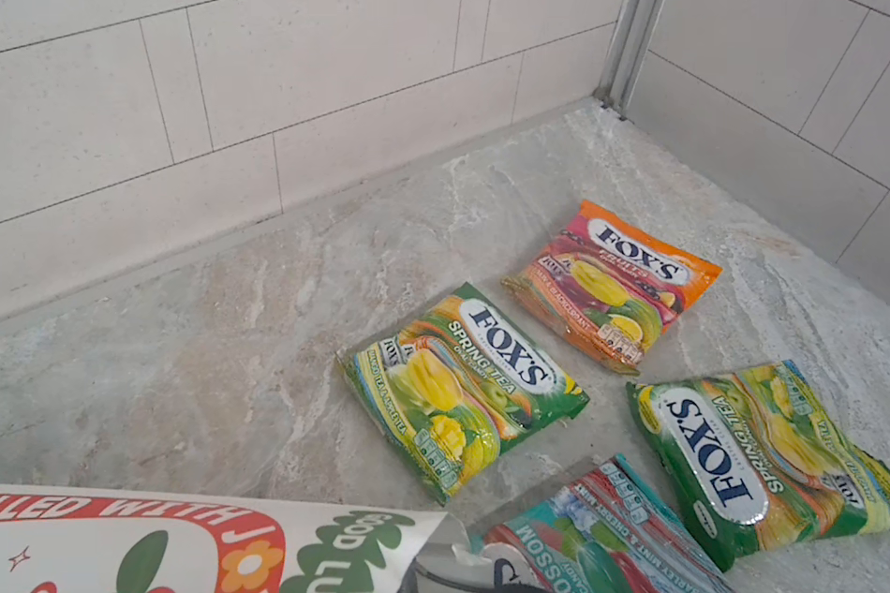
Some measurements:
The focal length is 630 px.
Input: If this photo were flipped top-to-bottom, would the orange packet @ (606, 284) appear to the right or left of the green packet @ (456, 385)? Answer in JSON.
Output: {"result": "right"}
Input: Suppose the green packet @ (456, 385) was accidentally set down in the orange packet @ (606, 284)'s spot. To return it, should it go left or right in this view? Answer in JSON.
Output: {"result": "left"}
